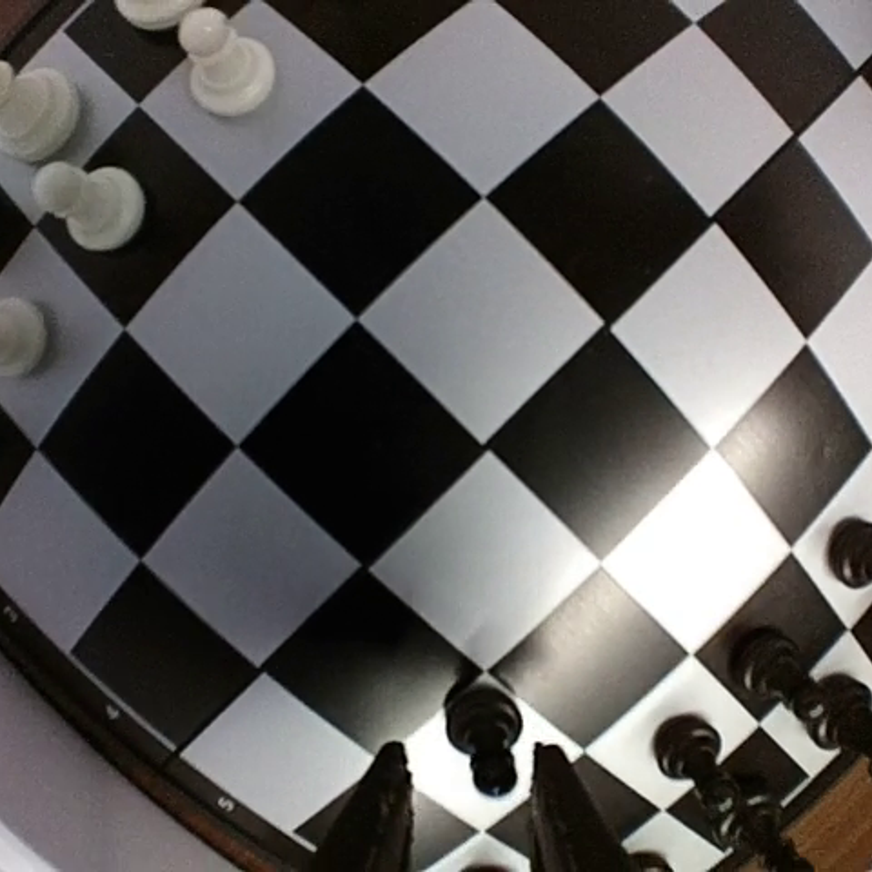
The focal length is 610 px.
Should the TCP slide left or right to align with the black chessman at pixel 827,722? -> right
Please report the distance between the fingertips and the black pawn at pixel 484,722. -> 17mm
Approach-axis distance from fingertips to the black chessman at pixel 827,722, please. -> 20mm
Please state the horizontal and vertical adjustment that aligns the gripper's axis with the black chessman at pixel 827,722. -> 85mm to the right, 21mm down
